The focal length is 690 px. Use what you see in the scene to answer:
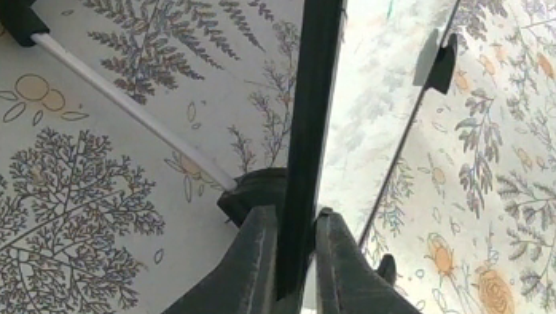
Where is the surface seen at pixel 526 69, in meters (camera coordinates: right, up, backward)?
(0.183, 0.065, -0.494)

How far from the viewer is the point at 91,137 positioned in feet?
0.756

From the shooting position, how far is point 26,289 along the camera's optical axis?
19.4cm

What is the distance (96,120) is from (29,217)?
4.5 centimetres

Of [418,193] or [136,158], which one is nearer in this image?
[136,158]

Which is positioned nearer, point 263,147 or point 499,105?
point 263,147

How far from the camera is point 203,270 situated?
0.232m

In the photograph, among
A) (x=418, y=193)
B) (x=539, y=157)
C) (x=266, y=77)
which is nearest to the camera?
(x=266, y=77)

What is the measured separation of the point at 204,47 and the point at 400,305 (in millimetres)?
210

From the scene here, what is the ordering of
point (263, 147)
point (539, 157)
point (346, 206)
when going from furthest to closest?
point (539, 157) > point (263, 147) > point (346, 206)

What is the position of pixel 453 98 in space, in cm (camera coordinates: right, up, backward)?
(10.4, 3.5, -40.2)

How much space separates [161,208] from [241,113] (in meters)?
0.062

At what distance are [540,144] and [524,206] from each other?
0.241ft

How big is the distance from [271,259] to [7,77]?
144 millimetres

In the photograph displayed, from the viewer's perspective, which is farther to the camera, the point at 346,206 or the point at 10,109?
the point at 10,109

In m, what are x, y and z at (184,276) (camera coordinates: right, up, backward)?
(-0.030, -0.039, -0.227)

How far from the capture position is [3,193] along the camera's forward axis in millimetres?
203

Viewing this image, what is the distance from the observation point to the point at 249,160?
0.888 feet

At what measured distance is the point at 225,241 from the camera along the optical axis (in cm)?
24.4

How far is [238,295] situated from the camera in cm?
9.5

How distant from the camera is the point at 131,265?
217 millimetres

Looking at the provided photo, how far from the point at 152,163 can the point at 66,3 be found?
67mm

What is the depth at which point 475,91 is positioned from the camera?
423mm
